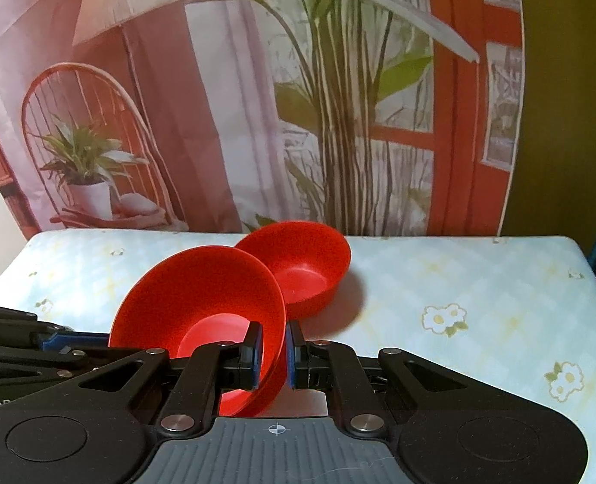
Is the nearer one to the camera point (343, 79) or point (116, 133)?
point (343, 79)

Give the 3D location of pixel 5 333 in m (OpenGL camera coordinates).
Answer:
(-0.169, -0.052, -0.123)

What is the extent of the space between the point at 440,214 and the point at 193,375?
0.392m

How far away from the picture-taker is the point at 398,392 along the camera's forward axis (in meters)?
0.070

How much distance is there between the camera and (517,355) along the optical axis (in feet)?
0.739

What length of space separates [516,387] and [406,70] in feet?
1.075

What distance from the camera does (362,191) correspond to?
420 mm

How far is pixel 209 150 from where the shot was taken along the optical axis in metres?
0.445

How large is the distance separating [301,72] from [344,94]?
0.187 ft

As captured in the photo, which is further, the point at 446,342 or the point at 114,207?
the point at 114,207

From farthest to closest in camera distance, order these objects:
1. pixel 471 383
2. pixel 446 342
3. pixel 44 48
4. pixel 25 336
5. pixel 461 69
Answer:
pixel 44 48 > pixel 461 69 > pixel 446 342 > pixel 25 336 > pixel 471 383

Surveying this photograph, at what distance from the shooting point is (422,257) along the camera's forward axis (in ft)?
1.148

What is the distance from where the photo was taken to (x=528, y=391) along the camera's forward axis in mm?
196

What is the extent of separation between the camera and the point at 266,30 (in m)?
0.315

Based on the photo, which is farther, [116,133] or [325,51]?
[116,133]

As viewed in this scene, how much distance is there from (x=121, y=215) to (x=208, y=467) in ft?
2.070

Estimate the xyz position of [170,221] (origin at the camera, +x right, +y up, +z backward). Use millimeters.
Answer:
(-233, 39, -561)

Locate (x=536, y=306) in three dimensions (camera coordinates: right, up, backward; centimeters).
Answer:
(24.7, -6.3, -26.1)

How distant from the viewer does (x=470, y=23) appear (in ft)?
0.809

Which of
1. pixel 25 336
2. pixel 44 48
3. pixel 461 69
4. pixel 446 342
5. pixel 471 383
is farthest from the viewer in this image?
pixel 44 48

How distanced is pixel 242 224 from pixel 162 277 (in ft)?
1.109

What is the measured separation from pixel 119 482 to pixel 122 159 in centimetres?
55.9

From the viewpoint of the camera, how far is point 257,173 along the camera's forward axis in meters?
0.449
